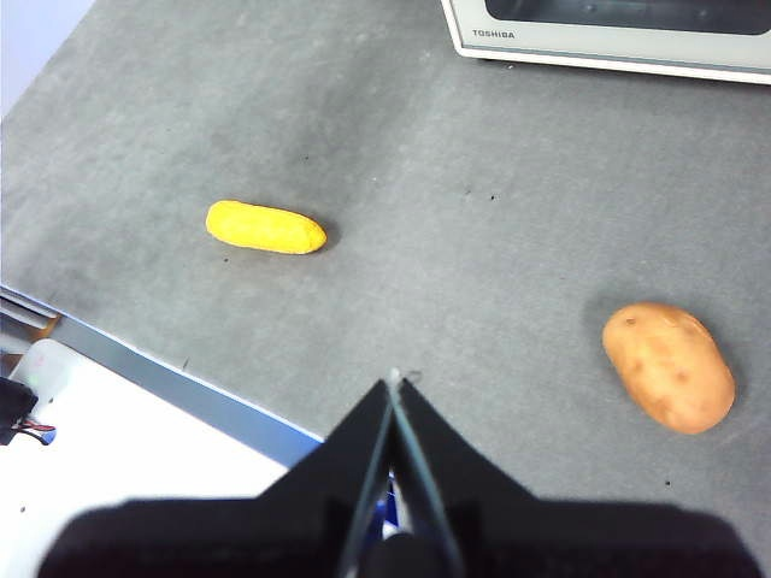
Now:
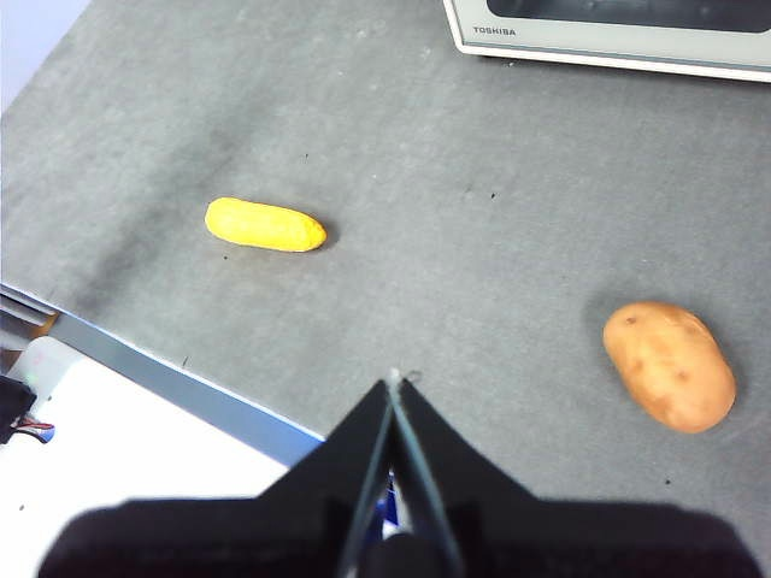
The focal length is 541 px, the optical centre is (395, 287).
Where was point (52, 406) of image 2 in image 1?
[53, 408]
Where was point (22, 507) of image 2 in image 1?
[23, 509]
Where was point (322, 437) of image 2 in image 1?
[321, 438]
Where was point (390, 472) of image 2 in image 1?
on the gripper
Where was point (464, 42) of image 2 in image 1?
[463, 45]
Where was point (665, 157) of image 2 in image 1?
[664, 158]
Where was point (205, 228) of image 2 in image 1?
[205, 230]
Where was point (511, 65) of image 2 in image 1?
[510, 68]
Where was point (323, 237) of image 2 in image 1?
[323, 239]
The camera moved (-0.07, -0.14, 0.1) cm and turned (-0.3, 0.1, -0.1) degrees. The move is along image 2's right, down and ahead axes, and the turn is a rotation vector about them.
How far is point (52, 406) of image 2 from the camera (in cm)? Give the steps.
In image 1: (53, 408)
Lens distortion: small
Without the rotation = (53, 408) rotated by (0.3, -0.1, 0.1) degrees = (52, 405)
Parallax in y = 405 - 406 = -1 px, too small to triangulate
Depth by eye ≈ 54.4 cm
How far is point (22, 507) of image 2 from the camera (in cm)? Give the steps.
In image 1: (23, 509)
Lens distortion: small
Without the rotation = (23, 509) rotated by (0.3, -0.1, 0.1) degrees = (22, 505)
Parallax in y = 505 - 507 = -2 px, too small to triangulate
Depth by eye ≈ 50.5 cm
